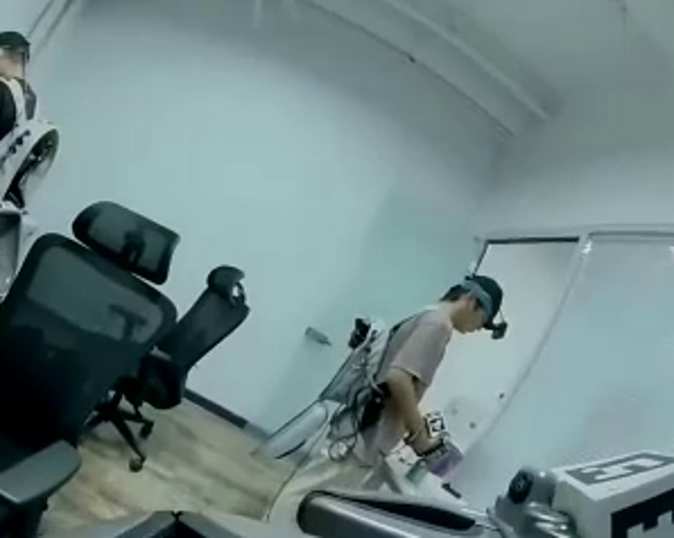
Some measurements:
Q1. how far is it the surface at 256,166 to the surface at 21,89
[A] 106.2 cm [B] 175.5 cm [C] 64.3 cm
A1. B

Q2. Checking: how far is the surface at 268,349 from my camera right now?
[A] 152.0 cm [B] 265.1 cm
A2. B

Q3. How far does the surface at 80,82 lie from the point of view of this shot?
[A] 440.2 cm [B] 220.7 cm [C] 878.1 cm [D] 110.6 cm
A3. B

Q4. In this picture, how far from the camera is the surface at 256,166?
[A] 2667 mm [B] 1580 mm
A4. A

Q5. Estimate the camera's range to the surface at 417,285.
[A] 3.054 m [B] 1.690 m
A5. A

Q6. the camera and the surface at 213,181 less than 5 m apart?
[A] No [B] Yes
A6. B

